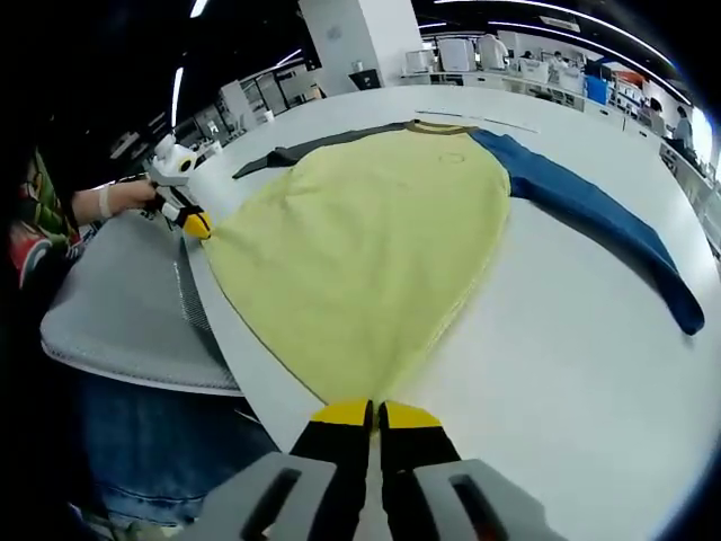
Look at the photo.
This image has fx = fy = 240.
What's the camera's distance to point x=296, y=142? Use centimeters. 49.4 centimeters
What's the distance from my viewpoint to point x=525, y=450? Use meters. 0.081 meters
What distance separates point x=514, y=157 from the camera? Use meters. 0.235 meters
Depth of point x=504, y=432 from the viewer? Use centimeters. 9.1 centimeters
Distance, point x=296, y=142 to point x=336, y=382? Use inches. 22.9 inches
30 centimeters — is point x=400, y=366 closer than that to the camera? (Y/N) Y
